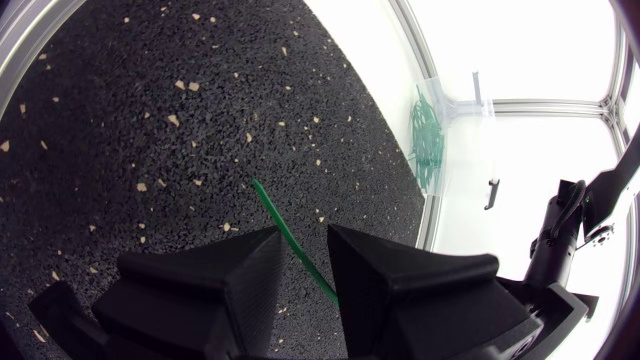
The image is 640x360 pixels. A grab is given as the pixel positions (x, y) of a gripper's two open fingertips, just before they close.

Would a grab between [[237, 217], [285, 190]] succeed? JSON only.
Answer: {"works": true}

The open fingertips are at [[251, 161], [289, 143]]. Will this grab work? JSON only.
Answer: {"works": false, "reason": "misses"}

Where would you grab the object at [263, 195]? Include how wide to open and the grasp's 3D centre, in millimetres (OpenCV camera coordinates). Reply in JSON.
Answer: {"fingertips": [[241, 213], [280, 185]], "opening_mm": 36, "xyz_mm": [-32, 20, 146]}

